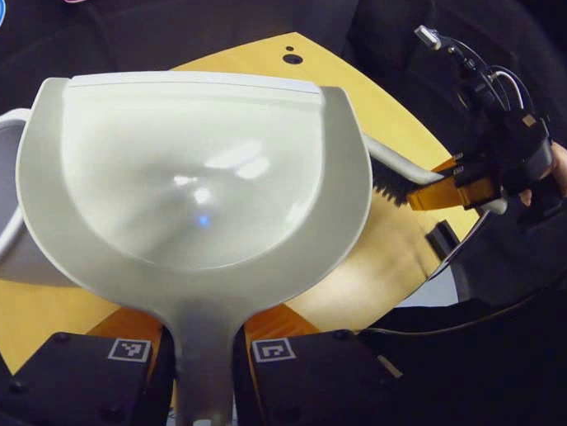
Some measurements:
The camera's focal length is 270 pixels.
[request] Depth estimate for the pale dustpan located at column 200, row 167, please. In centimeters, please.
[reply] The pale dustpan located at column 200, row 167 sits about 15.0 centimeters away.
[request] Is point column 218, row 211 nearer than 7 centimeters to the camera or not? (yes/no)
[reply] No.
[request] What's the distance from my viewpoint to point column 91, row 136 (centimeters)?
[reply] About 11.9 centimeters from the camera.
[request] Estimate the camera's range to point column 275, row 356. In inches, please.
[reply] About 3.0 inches.
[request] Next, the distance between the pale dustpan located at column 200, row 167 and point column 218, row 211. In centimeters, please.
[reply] They're about 3.3 centimeters apart.
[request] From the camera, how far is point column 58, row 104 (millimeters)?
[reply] It's about 102 millimeters away.
